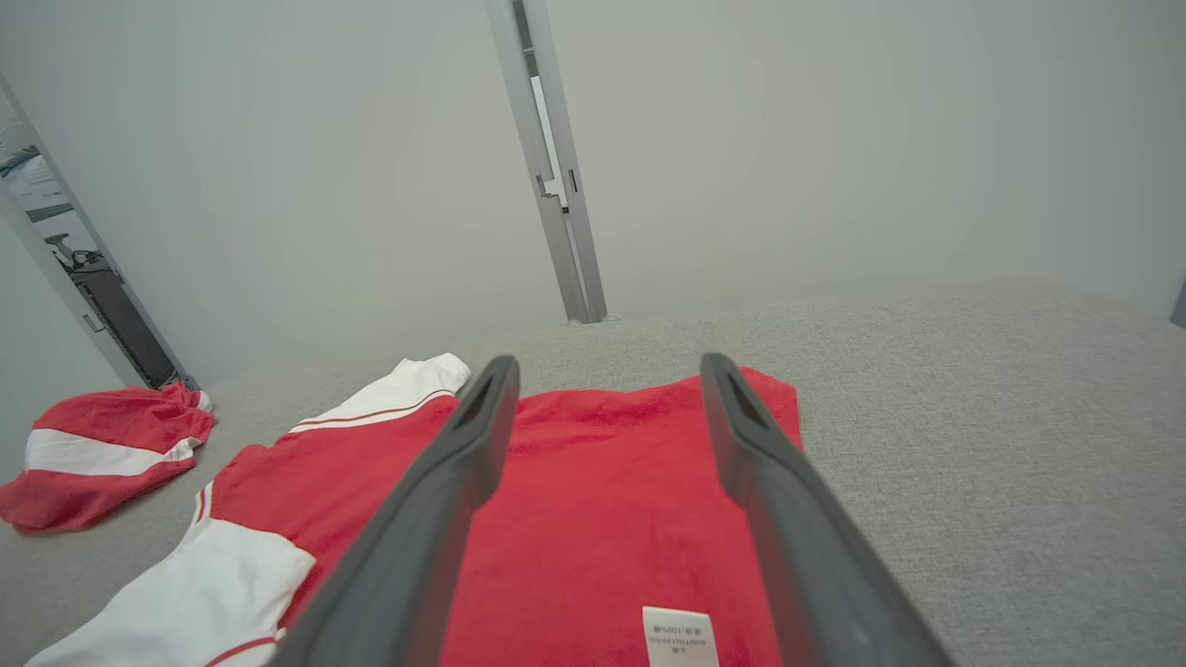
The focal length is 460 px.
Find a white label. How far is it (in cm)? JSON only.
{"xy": [681, 645], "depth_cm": 17.0}
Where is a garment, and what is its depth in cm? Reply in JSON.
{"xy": [607, 529], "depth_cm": 25.3}
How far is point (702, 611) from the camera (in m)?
0.204
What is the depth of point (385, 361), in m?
0.527
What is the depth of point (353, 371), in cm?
52.0
